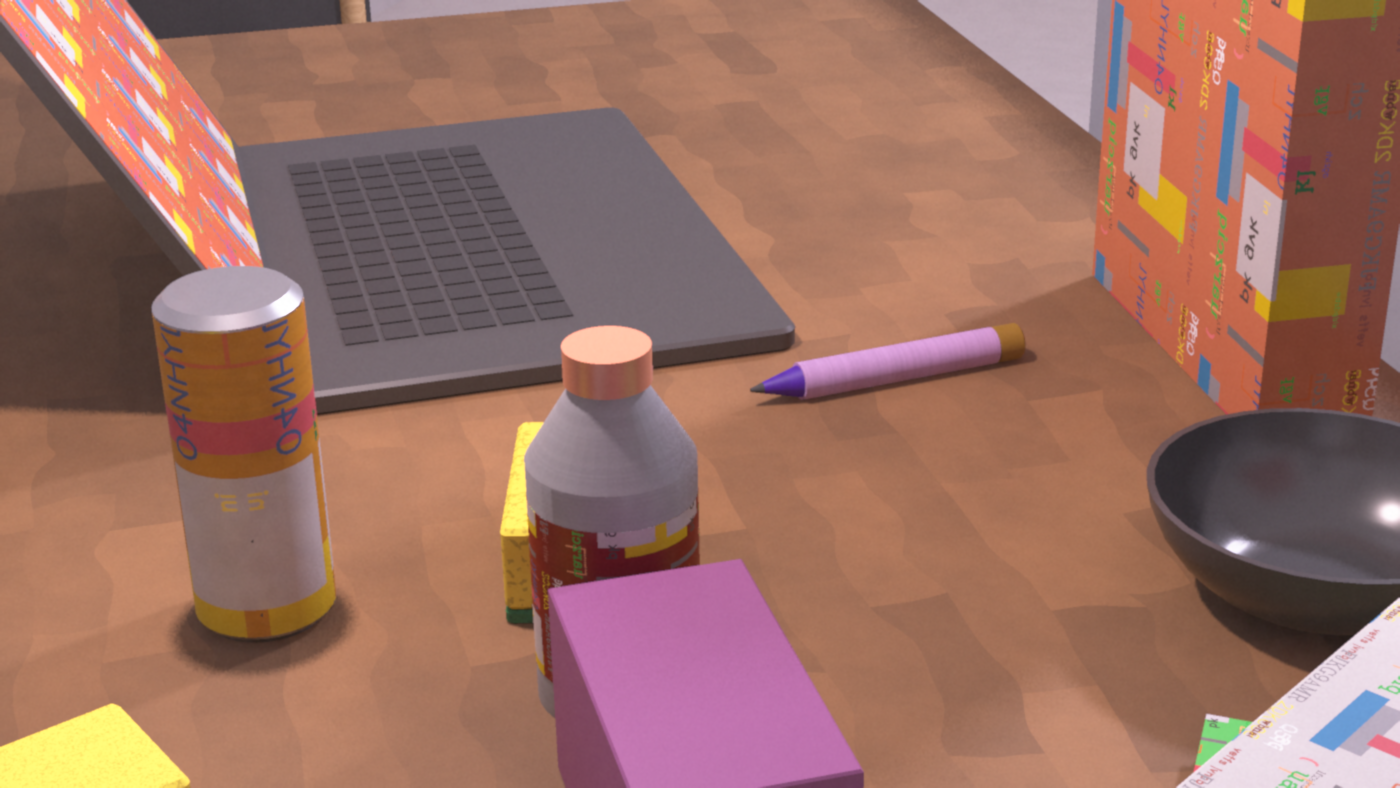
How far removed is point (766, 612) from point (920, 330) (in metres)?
0.39

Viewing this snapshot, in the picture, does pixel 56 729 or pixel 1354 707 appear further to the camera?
pixel 56 729

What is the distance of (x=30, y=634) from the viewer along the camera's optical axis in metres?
0.78

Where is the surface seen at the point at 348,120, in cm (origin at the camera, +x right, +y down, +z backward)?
(-22.5, -17.5, -132.2)

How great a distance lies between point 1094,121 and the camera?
5.611 feet

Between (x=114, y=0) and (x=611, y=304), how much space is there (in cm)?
35.2

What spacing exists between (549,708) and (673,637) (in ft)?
0.34

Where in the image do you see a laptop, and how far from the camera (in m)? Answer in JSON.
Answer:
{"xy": [405, 222], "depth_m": 1.124}

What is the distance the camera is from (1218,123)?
35.67 inches

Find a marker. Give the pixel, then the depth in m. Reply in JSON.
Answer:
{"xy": [897, 362], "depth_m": 0.955}

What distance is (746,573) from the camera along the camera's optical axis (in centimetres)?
67.6

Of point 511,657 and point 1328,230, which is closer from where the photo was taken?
point 511,657

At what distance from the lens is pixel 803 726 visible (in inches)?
23.57

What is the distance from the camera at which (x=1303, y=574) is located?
28.43 inches

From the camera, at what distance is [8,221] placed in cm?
117.2

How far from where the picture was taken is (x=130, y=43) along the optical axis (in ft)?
3.62

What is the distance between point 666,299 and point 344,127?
37.2 centimetres

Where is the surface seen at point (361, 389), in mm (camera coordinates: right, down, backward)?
(-155, -2, -944)

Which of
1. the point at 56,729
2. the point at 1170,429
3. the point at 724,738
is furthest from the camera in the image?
the point at 1170,429
